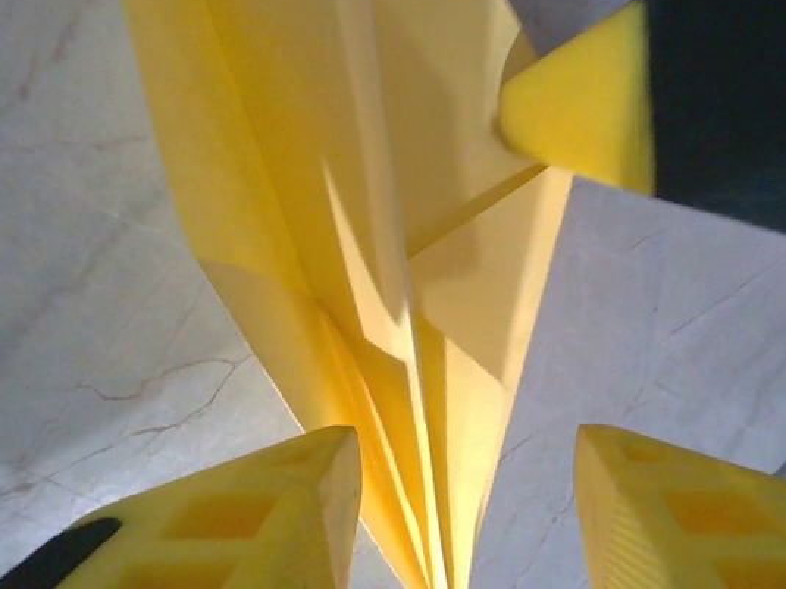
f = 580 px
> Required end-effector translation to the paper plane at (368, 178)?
The move is 1.9 centimeters to the left, 3.4 centimeters up and 3.6 centimeters forward.
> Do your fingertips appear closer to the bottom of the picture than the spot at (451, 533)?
No.
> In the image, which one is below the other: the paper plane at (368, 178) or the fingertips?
In the image, the fingertips are below the paper plane at (368, 178).
